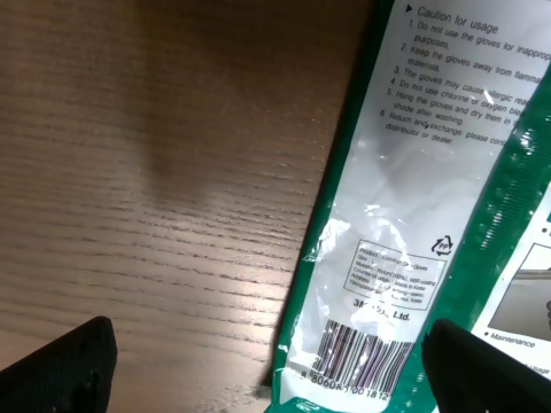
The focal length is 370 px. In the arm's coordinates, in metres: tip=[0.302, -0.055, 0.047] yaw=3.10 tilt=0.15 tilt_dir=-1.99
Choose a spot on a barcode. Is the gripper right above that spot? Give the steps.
Barcode: pixel (361, 361)
Going straight down, the gripper lands at: (257, 250)
Error right in the image ≈ 0.042 m
Error up in the image ≈ -0.046 m
Image right, in the arm's axes = (cos(yaw), sin(yaw)) = (cos(3.10), sin(3.10)) = (-0.999, 0.042)
Image up, in the arm's axes = (-sin(yaw), cos(yaw)) = (-0.042, -0.999)
Move = error right × image right + error up × image up = 0.042 × (-0.999, 0.042) + (-0.046) × (-0.042, -0.999) = (-0.040, 0.048) m
Goal = tip + move = (0.302, -0.055) + (-0.040, 0.048) = (0.262, -0.007) m
Length of the move = √((-0.040)² + 0.048²) = 0.062 m
Lined up (within 0.02 m)? 0.062 ≥ 0.02, so no
